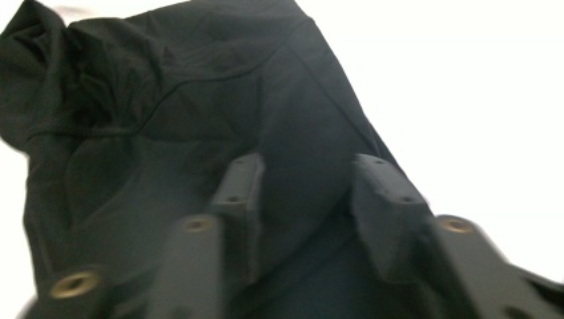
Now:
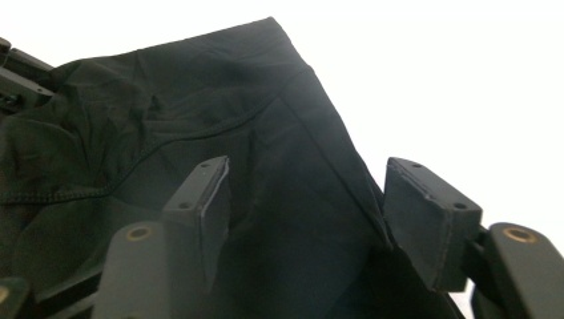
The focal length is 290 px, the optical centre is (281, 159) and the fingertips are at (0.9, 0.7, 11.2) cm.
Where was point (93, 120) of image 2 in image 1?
[118, 69]
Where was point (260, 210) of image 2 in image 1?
[270, 137]
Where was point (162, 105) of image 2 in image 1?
[176, 55]
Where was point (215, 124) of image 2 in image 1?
[227, 71]
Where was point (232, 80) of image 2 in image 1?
[239, 33]
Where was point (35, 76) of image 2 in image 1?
[52, 32]
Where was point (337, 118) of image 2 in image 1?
[335, 61]
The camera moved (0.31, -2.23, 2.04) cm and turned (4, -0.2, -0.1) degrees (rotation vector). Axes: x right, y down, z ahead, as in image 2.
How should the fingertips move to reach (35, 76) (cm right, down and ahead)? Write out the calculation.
In image 1: (52, 32)
Lens distortion: small
With the camera's turn undone = (52, 32) rotated by (-4, 0.2, 0.1) degrees = (60, 55)
Shift in x = 60 − 35 = 25 px
Pixels from centre = 60 − 281 = -221 px
Depth = (focal length × move right − pixels from centre × move ahead) ÷ shift = (290 × 0.31 − (-221) × 2.04) ÷ 25 = (89.9 − (-450.84)) ÷ 25 = 540.74 ÷ 25 = 21.6 cm
Right of the camera ≈ -18.5 cm
Down from the camera ≈ -6.2 cm
From the fingertips = (right, down, depth) − fingertips = (-18.5, -6.2, 21.6) − (0.9, 0.7, 11.2) = (-19.4, -6.9, 10.4) cm
Between the fingers? no
